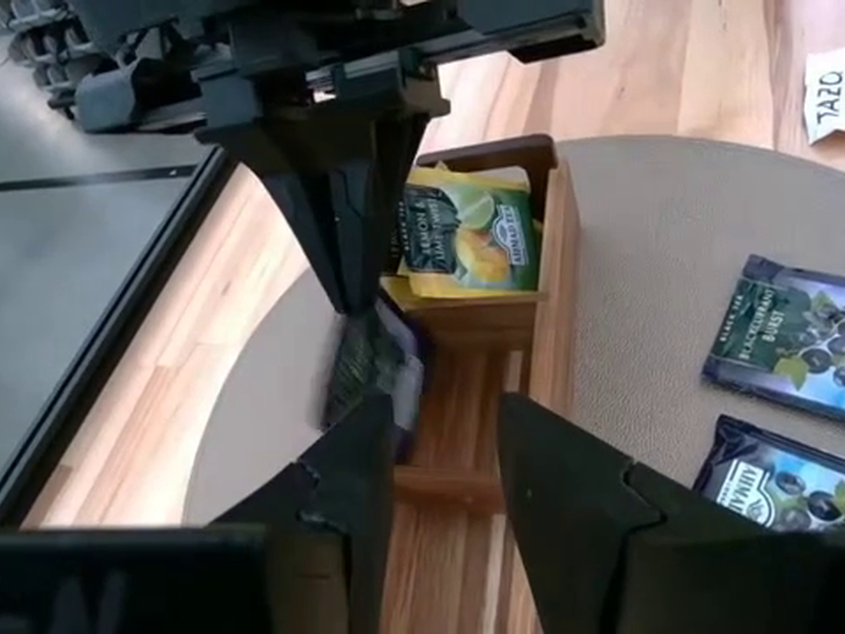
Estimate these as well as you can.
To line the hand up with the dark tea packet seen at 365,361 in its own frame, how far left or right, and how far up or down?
left: 2.2 centimetres, down: 3.2 centimetres
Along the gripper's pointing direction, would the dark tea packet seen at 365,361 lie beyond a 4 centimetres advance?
yes
